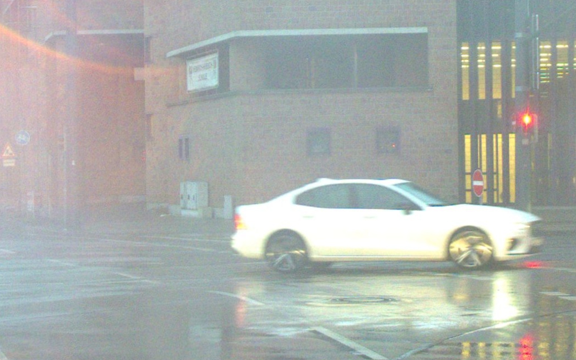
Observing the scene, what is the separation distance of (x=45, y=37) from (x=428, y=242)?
10.5 metres

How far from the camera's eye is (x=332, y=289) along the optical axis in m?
29.0

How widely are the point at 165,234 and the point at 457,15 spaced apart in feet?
126

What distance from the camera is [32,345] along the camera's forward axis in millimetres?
18951

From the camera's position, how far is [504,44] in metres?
66.4

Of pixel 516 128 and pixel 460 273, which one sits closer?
pixel 460 273

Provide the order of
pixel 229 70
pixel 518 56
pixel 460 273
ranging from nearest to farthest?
1. pixel 460 273
2. pixel 518 56
3. pixel 229 70

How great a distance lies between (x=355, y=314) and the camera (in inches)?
1133

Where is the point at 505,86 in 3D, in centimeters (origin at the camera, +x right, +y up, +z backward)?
(759, 323, -6659)

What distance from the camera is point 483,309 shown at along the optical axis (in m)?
28.3

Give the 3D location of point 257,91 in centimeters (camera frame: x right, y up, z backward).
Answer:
(-108, 309, -6678)

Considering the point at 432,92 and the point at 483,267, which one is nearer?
the point at 483,267

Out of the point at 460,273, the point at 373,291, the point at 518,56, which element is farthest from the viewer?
the point at 518,56

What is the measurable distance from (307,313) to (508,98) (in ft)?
126

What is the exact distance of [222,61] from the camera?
72422 millimetres

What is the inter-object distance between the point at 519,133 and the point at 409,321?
3856 cm

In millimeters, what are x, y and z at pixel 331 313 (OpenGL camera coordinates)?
(658, -2022, -28944)

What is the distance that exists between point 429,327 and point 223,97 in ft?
141

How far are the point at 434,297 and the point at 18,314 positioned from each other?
10823 mm

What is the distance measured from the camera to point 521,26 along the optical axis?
6643 cm

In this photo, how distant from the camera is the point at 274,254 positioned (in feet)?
96.3

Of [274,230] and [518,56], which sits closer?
[274,230]

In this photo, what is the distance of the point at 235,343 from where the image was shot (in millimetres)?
29440
